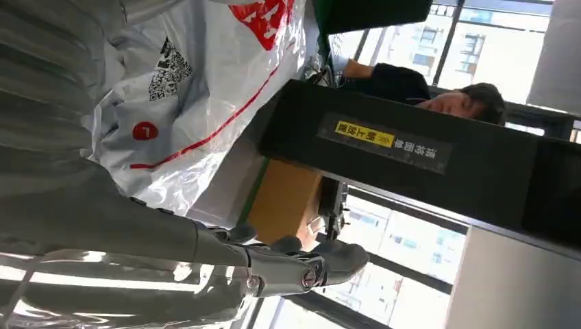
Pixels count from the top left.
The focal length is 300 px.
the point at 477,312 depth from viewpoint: 231 cm
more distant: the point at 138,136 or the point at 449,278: The point at 449,278
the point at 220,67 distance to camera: 24 cm
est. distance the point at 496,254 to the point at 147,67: 286 cm
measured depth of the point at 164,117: 25 cm
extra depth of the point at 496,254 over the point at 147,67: 213 cm
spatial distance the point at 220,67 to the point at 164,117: 6 cm
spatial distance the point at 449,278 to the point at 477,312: 50 cm
